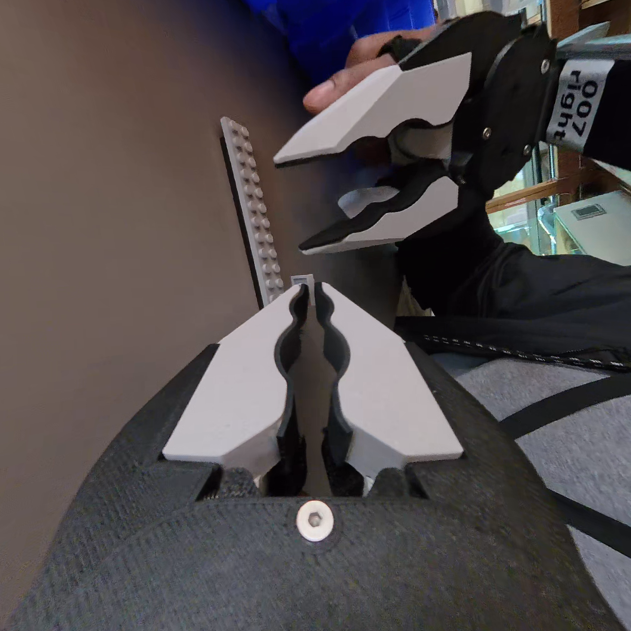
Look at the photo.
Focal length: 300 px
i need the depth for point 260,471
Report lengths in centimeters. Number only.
7.1

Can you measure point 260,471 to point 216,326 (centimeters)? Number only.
7.4

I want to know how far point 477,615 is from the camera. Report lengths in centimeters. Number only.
4.1

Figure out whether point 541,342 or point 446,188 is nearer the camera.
point 446,188

